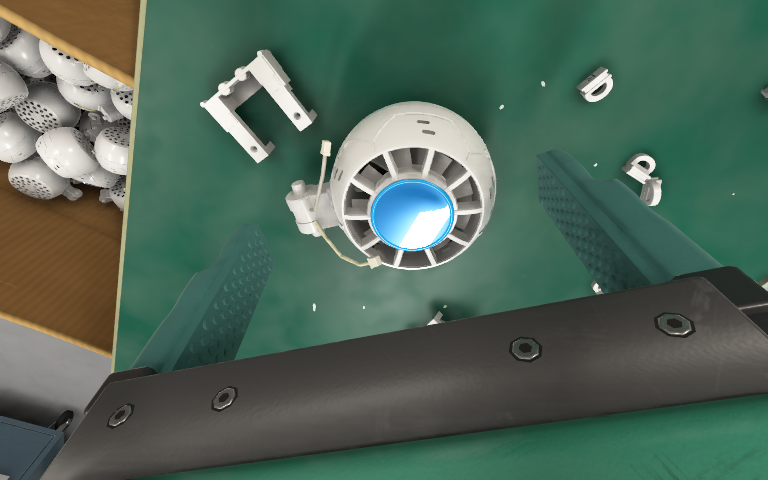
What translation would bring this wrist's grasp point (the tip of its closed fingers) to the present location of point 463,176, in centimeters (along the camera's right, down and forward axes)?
(2.4, -1.1, -1.6)

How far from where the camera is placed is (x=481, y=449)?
4.7 centimetres

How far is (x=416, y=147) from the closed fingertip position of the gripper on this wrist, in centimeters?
3.0

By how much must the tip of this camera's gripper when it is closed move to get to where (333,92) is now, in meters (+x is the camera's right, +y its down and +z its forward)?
(-0.027, -0.055, 0.019)

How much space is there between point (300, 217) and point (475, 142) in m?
0.082

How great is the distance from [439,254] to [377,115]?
0.063 metres

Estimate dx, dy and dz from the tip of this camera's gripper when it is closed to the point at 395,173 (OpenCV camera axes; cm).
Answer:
(0.0, -1.2, -1.6)

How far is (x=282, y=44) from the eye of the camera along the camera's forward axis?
0.162m

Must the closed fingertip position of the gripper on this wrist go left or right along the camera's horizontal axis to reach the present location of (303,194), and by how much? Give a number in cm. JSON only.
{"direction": "left", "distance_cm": 4.0}

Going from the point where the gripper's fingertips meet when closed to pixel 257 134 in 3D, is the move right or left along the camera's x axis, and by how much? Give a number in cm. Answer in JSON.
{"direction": "left", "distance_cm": 6.6}

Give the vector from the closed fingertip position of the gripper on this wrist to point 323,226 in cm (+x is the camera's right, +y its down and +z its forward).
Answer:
(-3.2, 0.5, 2.2)

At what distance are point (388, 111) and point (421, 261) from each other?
0.063 meters

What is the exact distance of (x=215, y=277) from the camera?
4.95 inches

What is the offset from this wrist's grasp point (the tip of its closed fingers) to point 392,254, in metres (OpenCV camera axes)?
(0.000, 0.018, 0.016)

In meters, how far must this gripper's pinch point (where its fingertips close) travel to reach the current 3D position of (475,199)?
0.037

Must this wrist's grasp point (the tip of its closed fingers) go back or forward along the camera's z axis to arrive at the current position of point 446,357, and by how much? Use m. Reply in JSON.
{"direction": "back", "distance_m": 0.092}

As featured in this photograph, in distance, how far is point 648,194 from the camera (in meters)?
0.184

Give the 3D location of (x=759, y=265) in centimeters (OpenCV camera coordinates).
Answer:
(20.8, 1.4, 21.0)

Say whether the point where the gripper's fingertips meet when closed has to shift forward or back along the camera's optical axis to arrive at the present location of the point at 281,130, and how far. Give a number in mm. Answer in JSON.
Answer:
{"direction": "forward", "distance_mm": 30}

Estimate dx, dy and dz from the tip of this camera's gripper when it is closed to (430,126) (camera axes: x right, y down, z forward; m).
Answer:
(0.012, -0.029, -0.017)
